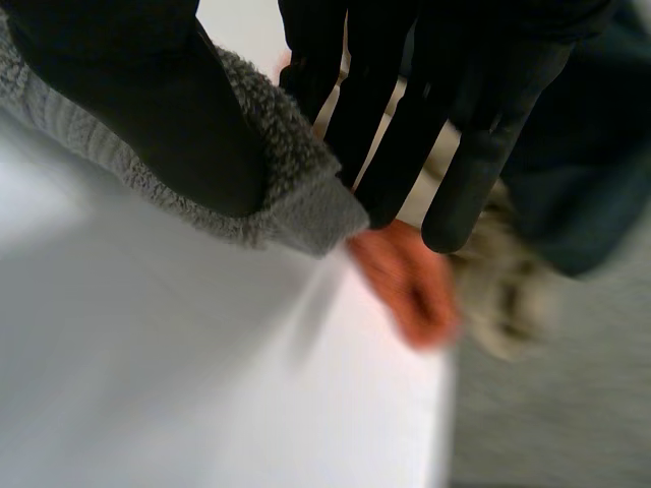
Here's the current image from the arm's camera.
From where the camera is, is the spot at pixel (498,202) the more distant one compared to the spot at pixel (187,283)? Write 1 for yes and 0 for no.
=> 1
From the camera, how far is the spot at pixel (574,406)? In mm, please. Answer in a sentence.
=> Looking through the camera, the spot at pixel (574,406) is about 826 mm away.
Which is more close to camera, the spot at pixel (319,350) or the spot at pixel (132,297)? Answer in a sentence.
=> Of the spot at pixel (319,350) and the spot at pixel (132,297), the shallower in depth is the spot at pixel (132,297).
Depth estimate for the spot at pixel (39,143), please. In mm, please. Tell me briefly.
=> The spot at pixel (39,143) sits 156 mm from the camera.
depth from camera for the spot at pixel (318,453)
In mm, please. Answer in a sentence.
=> The spot at pixel (318,453) has a depth from the camera of 174 mm.
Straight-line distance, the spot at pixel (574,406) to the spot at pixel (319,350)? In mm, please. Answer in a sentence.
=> The distance separating the spot at pixel (574,406) and the spot at pixel (319,350) is roughly 865 mm.
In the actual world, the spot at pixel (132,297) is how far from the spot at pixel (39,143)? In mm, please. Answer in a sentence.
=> The Euclidean distance from the spot at pixel (132,297) to the spot at pixel (39,143) measures 72 mm.
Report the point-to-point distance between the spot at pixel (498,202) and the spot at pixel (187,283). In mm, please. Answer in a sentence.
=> A string stretched from the spot at pixel (498,202) to the spot at pixel (187,283) would measure 163 mm.
